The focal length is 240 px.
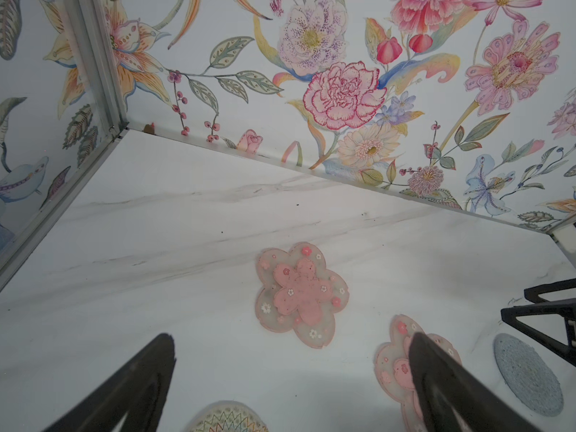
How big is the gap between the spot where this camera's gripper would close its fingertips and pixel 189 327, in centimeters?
26.1

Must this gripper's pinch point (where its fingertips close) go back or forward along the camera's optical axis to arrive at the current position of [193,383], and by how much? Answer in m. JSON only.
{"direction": "forward", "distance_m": 0.183}

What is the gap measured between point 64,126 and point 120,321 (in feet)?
1.087

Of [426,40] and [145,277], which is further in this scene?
[426,40]

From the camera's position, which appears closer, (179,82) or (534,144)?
(179,82)

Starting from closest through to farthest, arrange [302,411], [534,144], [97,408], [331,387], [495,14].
[97,408], [302,411], [331,387], [495,14], [534,144]

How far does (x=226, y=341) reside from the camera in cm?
31.2

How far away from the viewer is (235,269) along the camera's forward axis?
0.371m

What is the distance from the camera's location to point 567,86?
1.466 ft

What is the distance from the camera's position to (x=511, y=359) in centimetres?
40.4

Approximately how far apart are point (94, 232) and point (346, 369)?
0.393 meters

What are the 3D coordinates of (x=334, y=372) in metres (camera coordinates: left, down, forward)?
(-0.061, 0.193, 0.323)

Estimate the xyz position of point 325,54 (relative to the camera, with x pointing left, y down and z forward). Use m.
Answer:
(-0.067, -0.271, 0.428)

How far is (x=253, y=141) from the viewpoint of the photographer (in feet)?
1.804

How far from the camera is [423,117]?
505mm

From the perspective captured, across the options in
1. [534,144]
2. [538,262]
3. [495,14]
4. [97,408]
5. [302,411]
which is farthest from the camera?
[538,262]

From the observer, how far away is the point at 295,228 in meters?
0.447

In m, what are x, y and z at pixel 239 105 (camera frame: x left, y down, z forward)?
(0.099, -0.213, 0.496)

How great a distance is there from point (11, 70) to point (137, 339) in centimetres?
35.4

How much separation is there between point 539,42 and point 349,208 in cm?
41.5

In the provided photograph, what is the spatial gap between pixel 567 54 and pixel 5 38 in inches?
33.26

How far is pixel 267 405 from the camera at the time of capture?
28.5cm

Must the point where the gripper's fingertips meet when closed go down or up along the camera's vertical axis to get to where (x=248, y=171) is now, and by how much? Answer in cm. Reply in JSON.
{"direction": "up", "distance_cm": 13.5}

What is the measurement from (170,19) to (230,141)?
0.223 meters

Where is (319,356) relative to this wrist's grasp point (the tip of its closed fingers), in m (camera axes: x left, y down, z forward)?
(-0.041, 0.127, 0.235)

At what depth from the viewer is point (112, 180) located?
404 mm

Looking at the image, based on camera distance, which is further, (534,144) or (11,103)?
(534,144)
